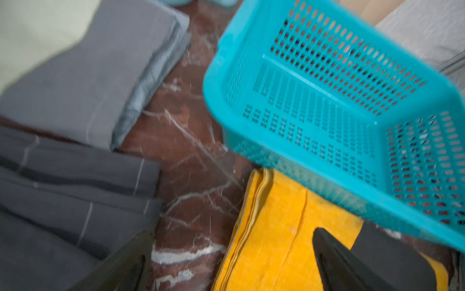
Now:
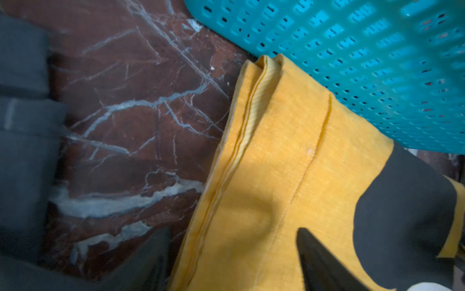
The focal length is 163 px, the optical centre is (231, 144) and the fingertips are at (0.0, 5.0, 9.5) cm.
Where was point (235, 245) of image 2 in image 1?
out of view
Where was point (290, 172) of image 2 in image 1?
[280, 244]
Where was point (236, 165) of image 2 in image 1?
[246, 238]
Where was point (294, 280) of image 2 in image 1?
out of view
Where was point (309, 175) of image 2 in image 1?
[294, 247]
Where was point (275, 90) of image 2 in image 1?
[268, 193]
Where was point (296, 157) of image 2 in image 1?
[284, 234]
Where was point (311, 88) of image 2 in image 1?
[292, 189]
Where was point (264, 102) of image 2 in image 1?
[263, 199]
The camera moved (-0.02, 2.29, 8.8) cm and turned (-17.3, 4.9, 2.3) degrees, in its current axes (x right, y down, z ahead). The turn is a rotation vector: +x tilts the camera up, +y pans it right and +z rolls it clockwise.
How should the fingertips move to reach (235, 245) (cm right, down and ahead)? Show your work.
Match in image 1: out of view, so can't triangulate
Depth ≈ 9.4 cm
Right of the camera ≈ 0.2 cm
Down from the camera ≈ 5.5 cm
From the fingertips = (right, down, depth) − fingertips = (0.2, 5.5, 9.4) − (0.0, 5.0, 9.5) = (0.2, 0.5, -0.1) cm
If I closed now, would that point be between the fingertips? yes
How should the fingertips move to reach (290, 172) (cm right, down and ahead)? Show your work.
Match in image 1: (280, 244)
Lens distortion: small
With the camera's turn undone = (280, 244) rotated by (17.3, -4.9, -2.3) degrees = (263, 183)
Shift in x = 263 − 290 = -27 px
Pixels from centre = 263 − 231 = 32 px
Depth = (focal length × move right − pixels from centre × move ahead) / shift = (163 × (-0.02) − 32 × 8.8) / (-27) = (-3.26 − 281.6) / (-27) = -284.86 / (-27) = 10.6 cm
Right of the camera = (x − centre x) × depth / focal length = (290 − 231) × 10.6 / 163 = 3.8 cm
Down from the camera = (y − centre y) × depth / focal length = (172 − 144) × 10.6 / 163 = 1.8 cm
From the fingertips = (right, down, depth) − fingertips = (3.8, 1.8, 10.6) − (0.0, 5.0, 9.5) = (3.8, -3.2, 1.1) cm
If I closed now, would that point be between the fingertips? no
